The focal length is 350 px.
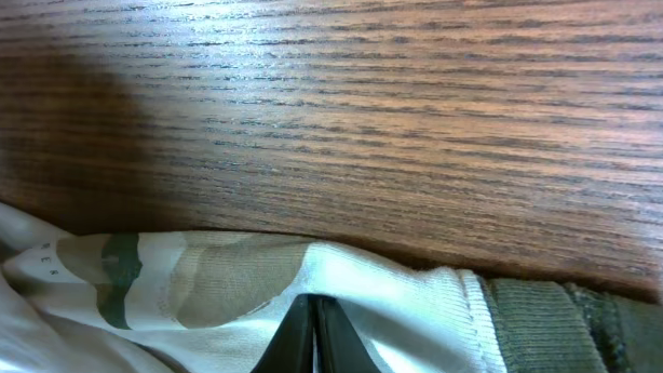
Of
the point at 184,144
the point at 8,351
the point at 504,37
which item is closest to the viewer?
the point at 504,37

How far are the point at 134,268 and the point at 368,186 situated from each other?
75mm

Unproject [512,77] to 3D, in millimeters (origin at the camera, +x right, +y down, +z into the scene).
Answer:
(35, -21, 68)

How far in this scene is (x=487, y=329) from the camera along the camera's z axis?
7.6cm

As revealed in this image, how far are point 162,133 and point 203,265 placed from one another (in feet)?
0.128

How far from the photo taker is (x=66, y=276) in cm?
11.4

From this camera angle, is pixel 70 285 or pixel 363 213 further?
pixel 70 285

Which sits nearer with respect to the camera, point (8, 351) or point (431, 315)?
point (431, 315)

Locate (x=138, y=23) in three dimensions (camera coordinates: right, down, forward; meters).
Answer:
(-0.050, -0.043, 0.089)

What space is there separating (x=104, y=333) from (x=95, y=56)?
0.089 m

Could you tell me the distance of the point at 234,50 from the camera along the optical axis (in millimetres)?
83

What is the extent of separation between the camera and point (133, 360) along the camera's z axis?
11.6 cm

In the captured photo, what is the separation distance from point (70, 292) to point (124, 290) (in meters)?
0.026

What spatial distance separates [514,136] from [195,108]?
0.251 feet

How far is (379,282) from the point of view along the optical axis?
0.274ft

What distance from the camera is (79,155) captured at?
0.110m

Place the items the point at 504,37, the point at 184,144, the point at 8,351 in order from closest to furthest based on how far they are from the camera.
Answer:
the point at 504,37, the point at 184,144, the point at 8,351

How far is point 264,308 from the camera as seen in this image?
0.094 m

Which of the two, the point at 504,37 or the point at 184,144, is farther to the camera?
the point at 184,144

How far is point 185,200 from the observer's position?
0.102m

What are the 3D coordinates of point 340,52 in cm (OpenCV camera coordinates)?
(0.2, -2.9, 7.6)

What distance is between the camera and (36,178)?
119 millimetres
